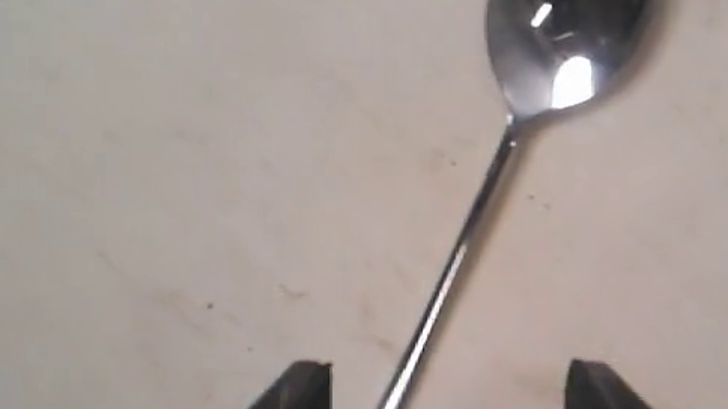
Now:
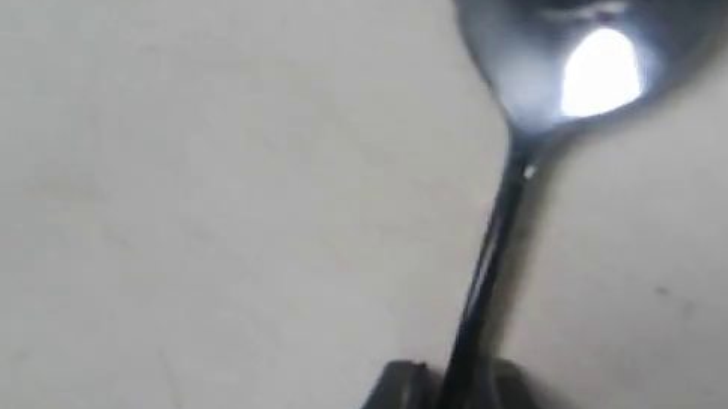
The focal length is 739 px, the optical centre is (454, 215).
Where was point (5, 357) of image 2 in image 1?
[135, 245]
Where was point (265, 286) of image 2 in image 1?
[300, 198]
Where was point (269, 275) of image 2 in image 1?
[303, 192]
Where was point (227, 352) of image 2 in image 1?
[274, 241]
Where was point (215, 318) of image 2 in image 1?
[269, 218]
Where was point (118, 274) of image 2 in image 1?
[213, 191]
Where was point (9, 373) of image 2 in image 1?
[136, 256]
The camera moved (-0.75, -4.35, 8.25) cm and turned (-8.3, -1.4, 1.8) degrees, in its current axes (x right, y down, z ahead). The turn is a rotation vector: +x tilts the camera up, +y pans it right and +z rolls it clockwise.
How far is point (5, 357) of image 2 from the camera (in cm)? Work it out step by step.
In image 1: (135, 245)
Lens distortion: small
Corrected for the turn = (135, 245) rotated by (8.3, 1.4, -1.8) degrees = (155, 148)
Disparity in y = 148 - 357 = -209 px
Pixels from centre = 148 - 215 = -67 px
Depth = (focal length * move down - pixels from centre * move ahead) / disparity = (739 * (-4.35) - (-67) * 8.25) / (-209) = (-3214.65 - (-552.75)) / (-209) = -2661.9 / (-209) = 12.7 cm
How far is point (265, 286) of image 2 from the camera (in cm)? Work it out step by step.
In image 1: (300, 198)
Lens distortion: small
Corrected for the turn = (300, 198) rotated by (8.3, 1.4, -1.8) degrees = (315, 95)
Disparity in y = 95 - 286 = -191 px
Pixels from centre = 95 - 215 = -120 px
Depth = (focal length * move down - pixels from centre * move ahead) / disparity = (739 * (-4.35) - (-120) * 8.25) / (-191) = (-3214.65 - (-990)) / (-191) = -2224.65 / (-191) = 11.6 cm
